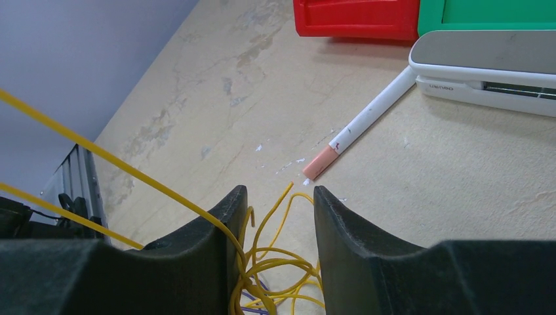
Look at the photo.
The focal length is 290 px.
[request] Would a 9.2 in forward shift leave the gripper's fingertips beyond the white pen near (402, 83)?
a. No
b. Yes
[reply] b
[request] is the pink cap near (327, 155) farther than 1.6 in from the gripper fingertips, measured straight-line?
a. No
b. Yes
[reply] b
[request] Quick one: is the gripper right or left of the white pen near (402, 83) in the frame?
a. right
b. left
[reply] b
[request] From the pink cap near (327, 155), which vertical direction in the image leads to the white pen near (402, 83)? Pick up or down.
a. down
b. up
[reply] b
